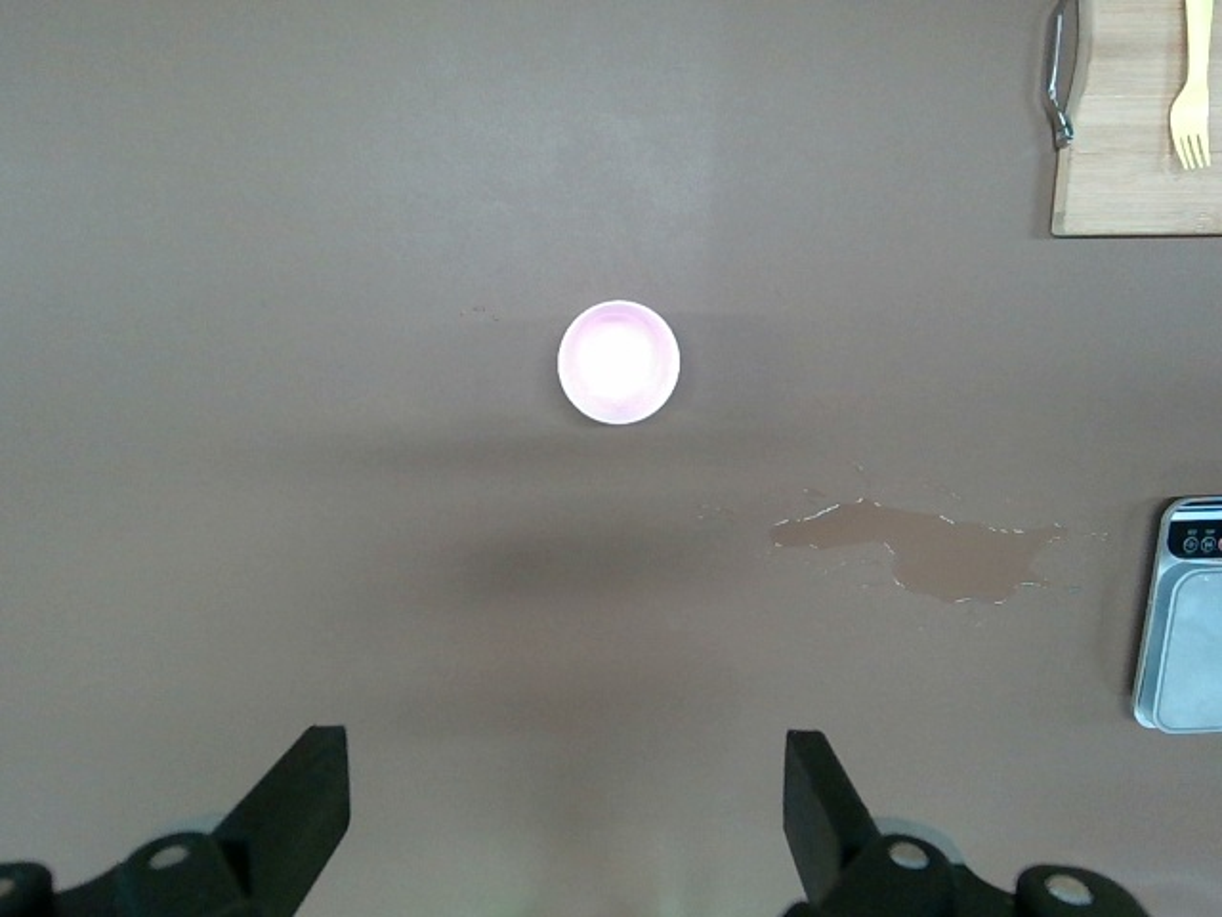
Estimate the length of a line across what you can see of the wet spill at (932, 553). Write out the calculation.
Physical span ≈ 21.7 cm
Endpoints: (771, 533), (1029, 566)
Apparent span = √((1029 - 771)² + (566 - 533)²) = 260 px
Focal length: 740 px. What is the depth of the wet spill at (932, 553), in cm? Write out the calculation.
Depth = focal length · physical span / apparent span = 740 · 21.7 / 260 = 61.8 cm
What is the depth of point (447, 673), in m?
0.60
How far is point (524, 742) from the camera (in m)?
0.61
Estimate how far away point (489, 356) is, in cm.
53.7
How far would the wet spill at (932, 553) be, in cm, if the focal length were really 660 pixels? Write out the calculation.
Depth = focal length · physical span / apparent span = 660 · 21.7 / 260 = 55.1 cm
